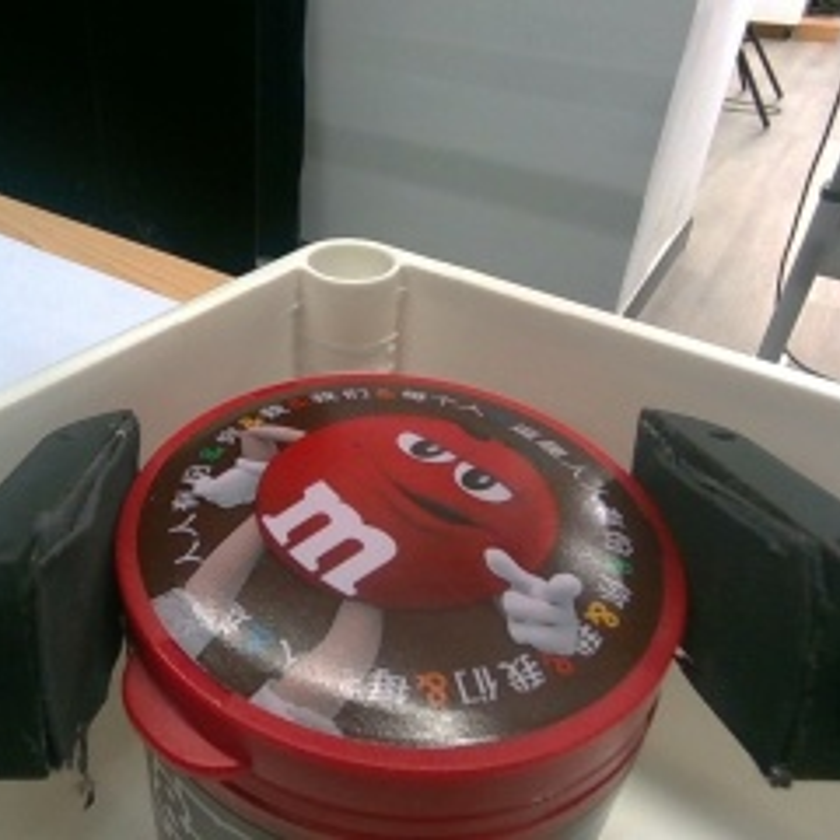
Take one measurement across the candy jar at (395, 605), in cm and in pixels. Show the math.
Physical size: about 5.2 cm
Edge pixels: (124, 605), (684, 605)
Size in pixels = 684 - 124 = 560 px
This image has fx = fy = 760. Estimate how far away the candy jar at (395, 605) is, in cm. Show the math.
Depth = focal length * physical size / size in pixels = 760 * 5.2 / 560 = 7.1 cm
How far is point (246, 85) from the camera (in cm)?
112.6
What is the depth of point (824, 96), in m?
3.560
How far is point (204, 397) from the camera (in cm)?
12.4
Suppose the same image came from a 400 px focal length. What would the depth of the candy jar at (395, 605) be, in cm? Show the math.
Depth = focal length * physical size / size in pixels = 400 * 5.2 / 560 = 3.7 cm
